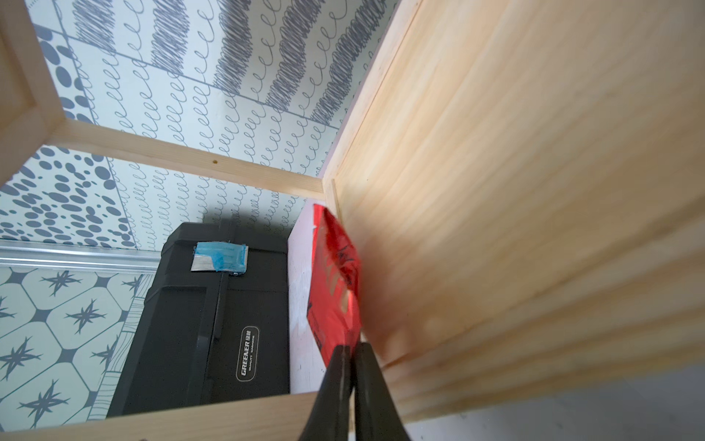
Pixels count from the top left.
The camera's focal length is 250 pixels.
> how much further does the gripper need to advance to be level with the large black toolbox @ (213,324)
15.5 cm
> does the gripper need to shift left to line up with the large black toolbox @ (213,324)
(Y/N)
Y
